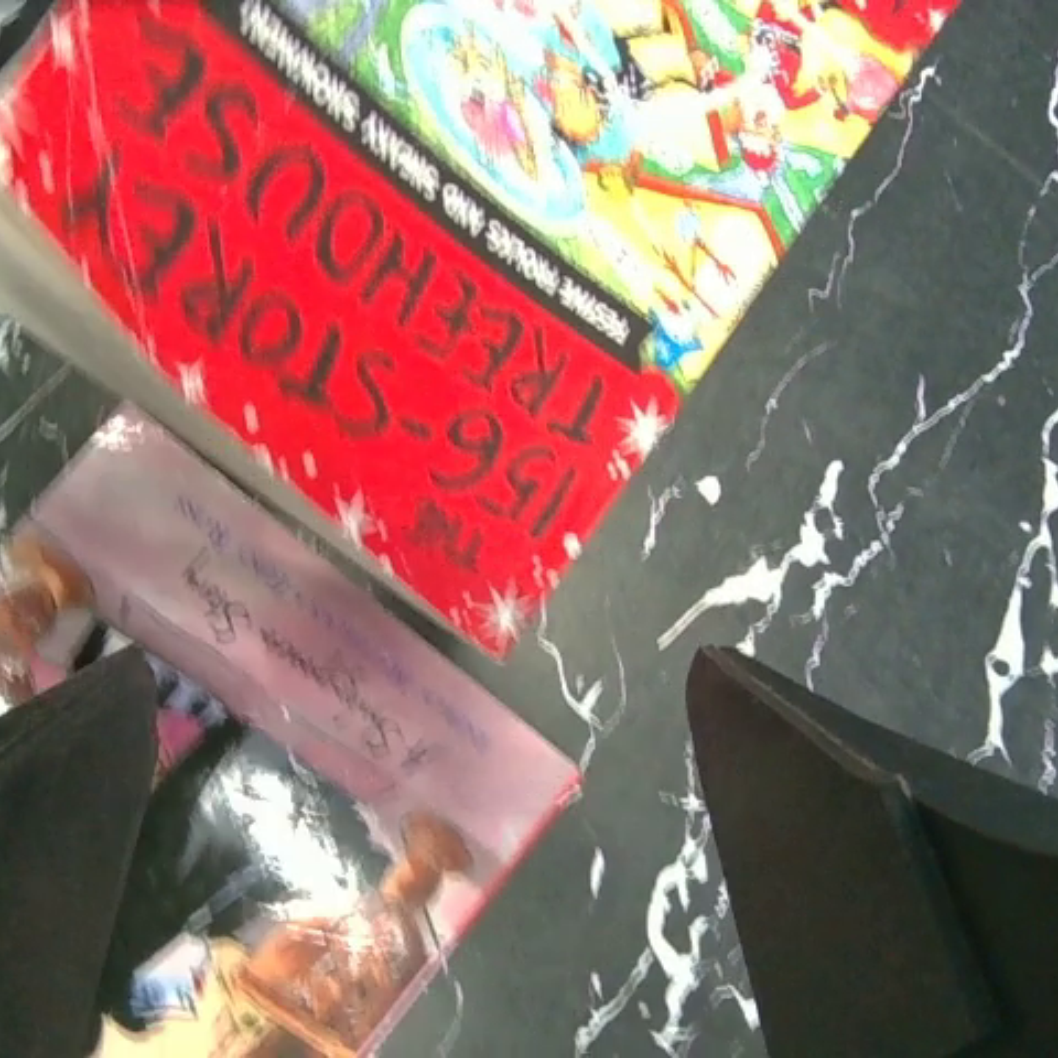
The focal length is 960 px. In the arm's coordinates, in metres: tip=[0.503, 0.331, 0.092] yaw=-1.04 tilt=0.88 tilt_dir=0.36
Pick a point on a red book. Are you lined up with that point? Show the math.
Red book: at (375, 199)
Going straight down, the gripper lands at: (367, 622)
Gap right in the image ≈ -0.007 m
Gap up in the image ≈ 0.073 m
Image right, in the arm's axes = (cos(yaw), sin(yaw)) = (cos(-1.04), sin(-1.04)) = (0.506, -0.862)
Image up, in the arm's axes = (-sin(yaw), cos(yaw)) = (0.862, 0.506)
Move = gap right × image right + gap up × image up = -0.007 × (0.506, -0.862) + 0.073 × (0.862, 0.506) = (0.059, 0.043) m
New position = tip + move = (0.503, 0.331) + (0.059, 0.043) = (0.562, 0.374) m
Distance to move = √(0.059² + 0.043²) = 0.073 m
Lined up (within 0.02 m)? 0.073 ≥ 0.02, so no
